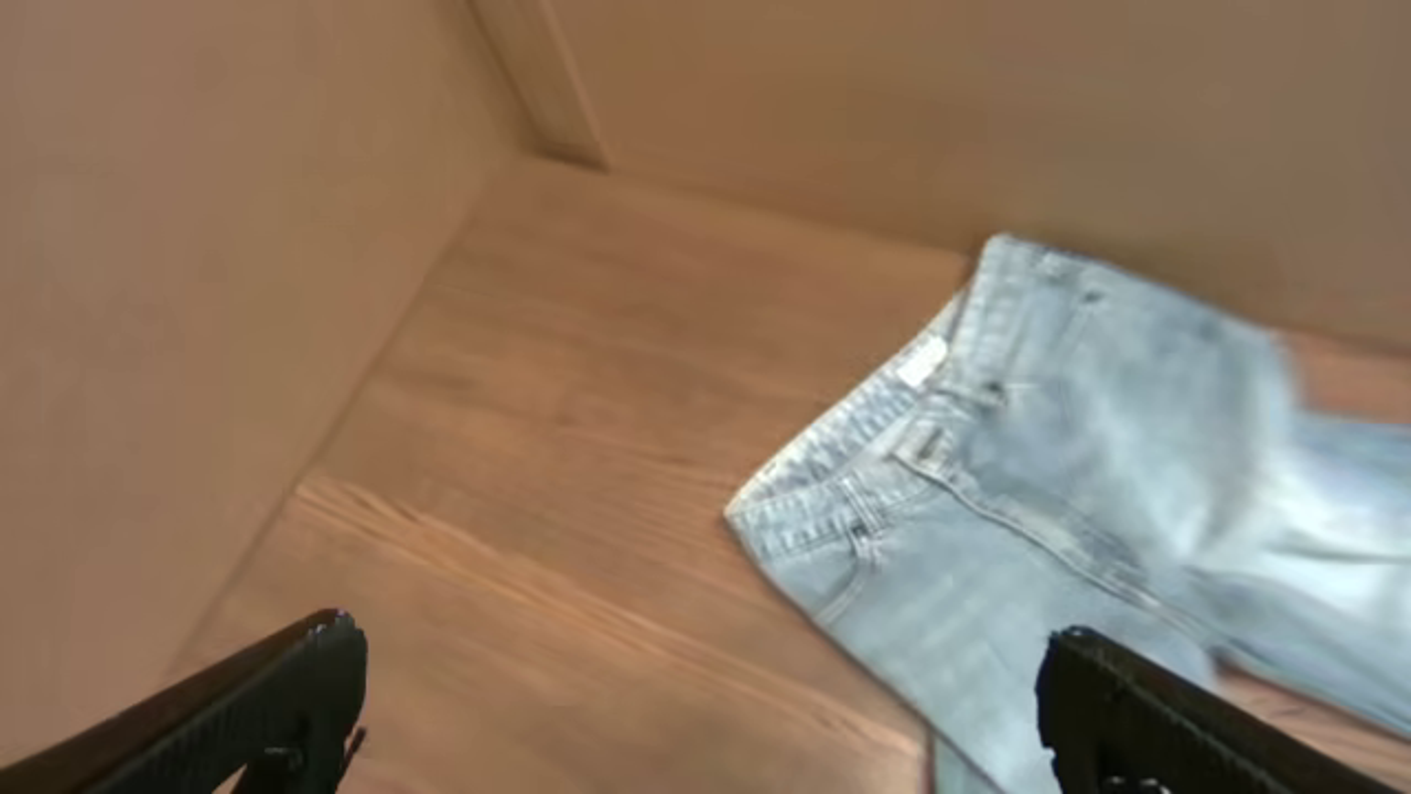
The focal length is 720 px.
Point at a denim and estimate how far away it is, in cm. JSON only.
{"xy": [1074, 470], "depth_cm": 48.9}
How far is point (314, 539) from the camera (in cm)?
59.5
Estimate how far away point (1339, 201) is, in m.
0.436
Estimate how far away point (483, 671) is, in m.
0.525
